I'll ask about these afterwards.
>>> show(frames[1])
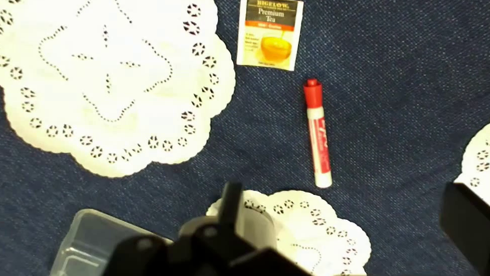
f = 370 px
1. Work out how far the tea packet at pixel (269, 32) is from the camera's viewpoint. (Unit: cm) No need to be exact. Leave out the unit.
35
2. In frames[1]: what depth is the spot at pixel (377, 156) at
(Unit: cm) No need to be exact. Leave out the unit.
40
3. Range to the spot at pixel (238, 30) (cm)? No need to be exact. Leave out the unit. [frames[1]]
35
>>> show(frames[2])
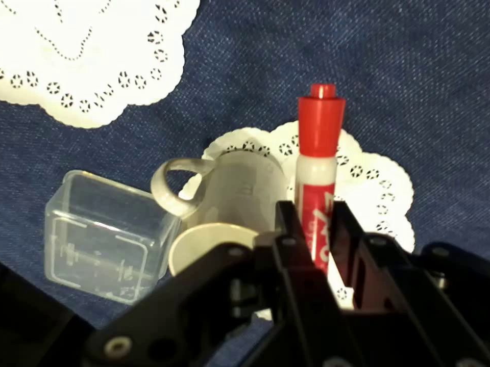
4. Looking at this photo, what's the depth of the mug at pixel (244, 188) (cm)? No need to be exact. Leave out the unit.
30
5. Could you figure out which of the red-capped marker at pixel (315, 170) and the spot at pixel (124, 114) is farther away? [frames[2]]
spot at pixel (124, 114)
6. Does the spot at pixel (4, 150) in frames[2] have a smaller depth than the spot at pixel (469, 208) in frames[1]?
no
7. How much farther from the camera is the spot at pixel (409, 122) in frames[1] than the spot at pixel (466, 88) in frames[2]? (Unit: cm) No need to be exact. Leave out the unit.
7
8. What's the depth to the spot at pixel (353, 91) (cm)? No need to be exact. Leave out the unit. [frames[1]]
37
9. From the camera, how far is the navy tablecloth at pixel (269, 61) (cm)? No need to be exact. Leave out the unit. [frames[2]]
31
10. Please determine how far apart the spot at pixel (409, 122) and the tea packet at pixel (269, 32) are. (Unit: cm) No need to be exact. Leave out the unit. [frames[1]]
18
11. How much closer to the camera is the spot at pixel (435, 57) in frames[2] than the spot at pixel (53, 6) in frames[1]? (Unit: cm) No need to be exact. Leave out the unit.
6
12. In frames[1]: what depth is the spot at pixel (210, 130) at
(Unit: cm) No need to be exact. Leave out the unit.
40
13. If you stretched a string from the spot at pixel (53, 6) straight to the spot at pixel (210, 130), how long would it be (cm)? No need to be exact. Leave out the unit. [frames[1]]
18
